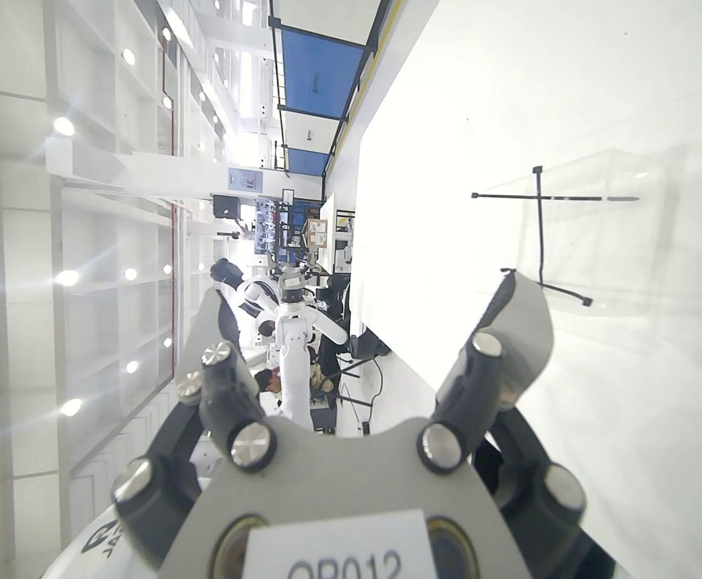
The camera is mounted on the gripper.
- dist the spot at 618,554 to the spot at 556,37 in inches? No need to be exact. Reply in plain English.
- About 15 inches apart.
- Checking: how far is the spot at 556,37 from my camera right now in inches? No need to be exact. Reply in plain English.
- 8 inches from the camera.
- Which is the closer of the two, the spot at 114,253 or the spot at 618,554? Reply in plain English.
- Closer: the spot at 618,554
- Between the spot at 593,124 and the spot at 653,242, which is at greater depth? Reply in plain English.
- The spot at 593,124 is the farther one.
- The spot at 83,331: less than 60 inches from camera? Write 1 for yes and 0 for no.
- 0
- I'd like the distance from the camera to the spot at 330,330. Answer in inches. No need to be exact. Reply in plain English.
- I'd say 73 inches.
